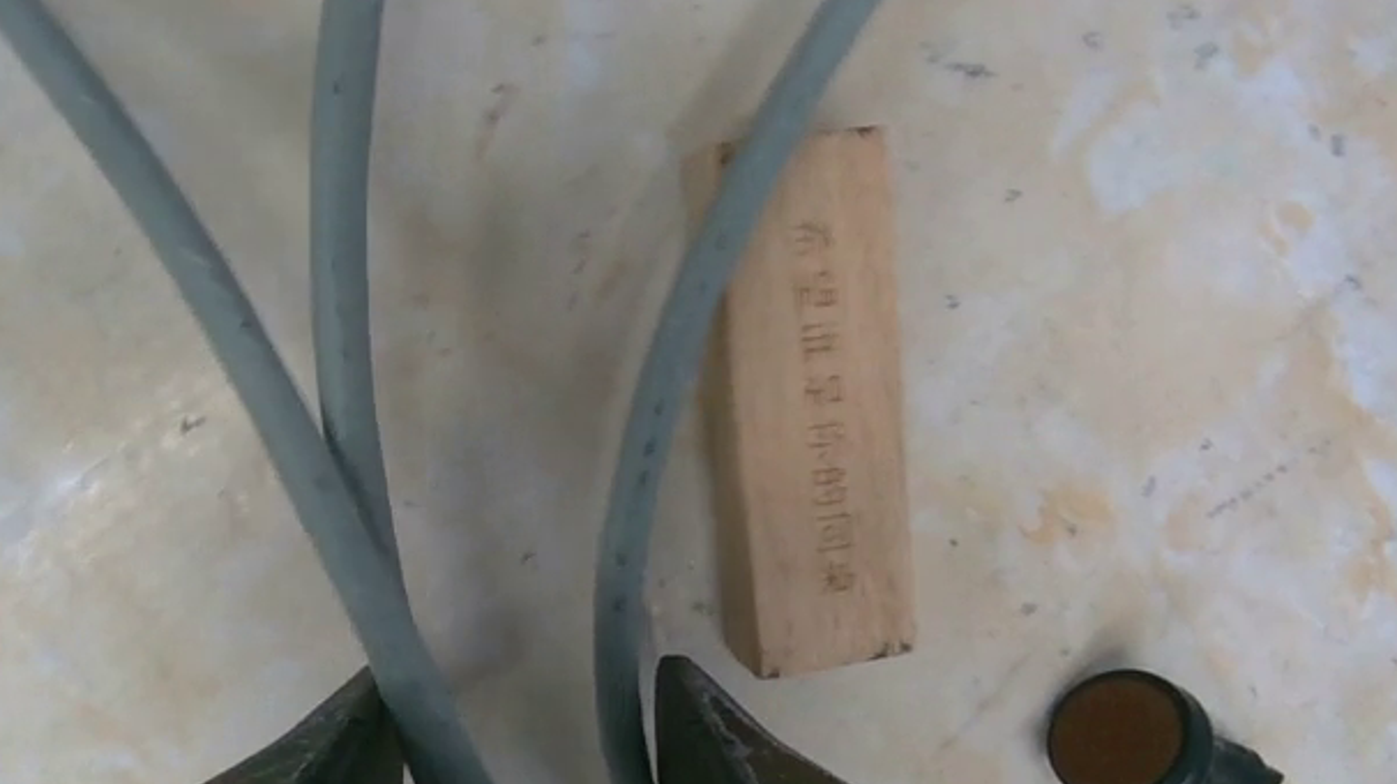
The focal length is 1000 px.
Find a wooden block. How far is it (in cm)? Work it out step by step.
Location: (803, 372)
Edges: (793, 163), (818, 667)
Span in pixels = sqrt((818 - 793)^2 + (667 - 163)^2) = 505 px
Actual span ≈ 7.1 cm
Distance = focal length * actual span / span in pixels = 1000 * 7.1 / 505 = 14.1 cm
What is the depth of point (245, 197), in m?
0.136
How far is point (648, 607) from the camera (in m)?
0.156
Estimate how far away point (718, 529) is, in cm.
15.2
